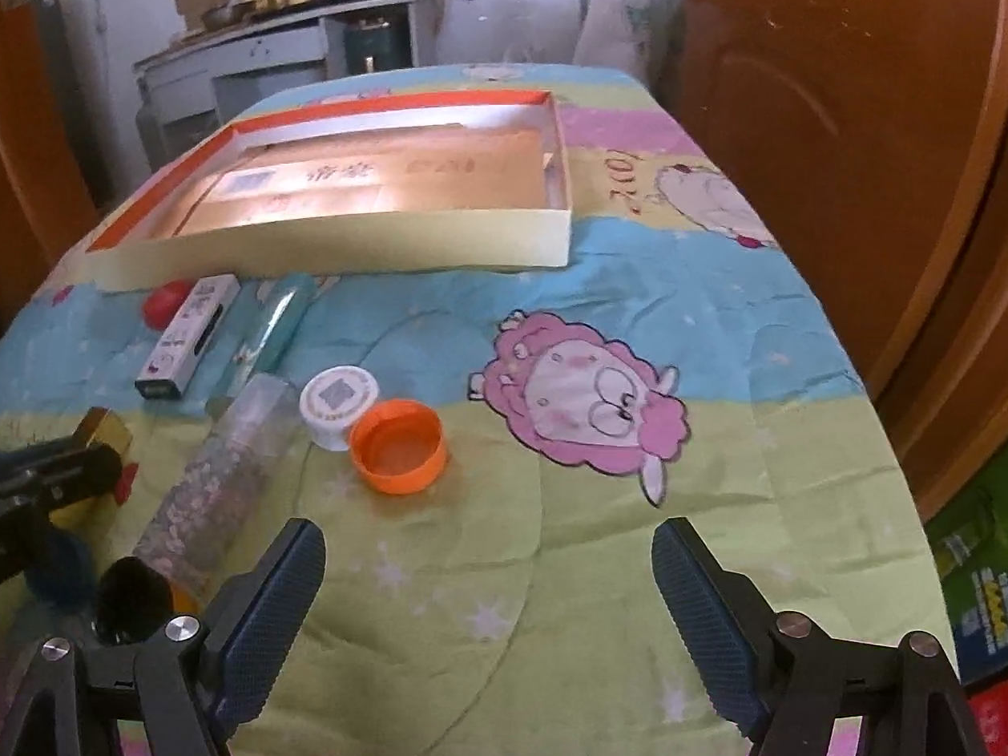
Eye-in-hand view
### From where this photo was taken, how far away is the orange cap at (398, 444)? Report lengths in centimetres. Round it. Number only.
16

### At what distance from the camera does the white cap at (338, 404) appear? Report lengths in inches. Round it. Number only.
6

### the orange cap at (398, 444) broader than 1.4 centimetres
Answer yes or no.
yes

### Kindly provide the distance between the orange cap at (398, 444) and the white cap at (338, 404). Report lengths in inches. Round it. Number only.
1

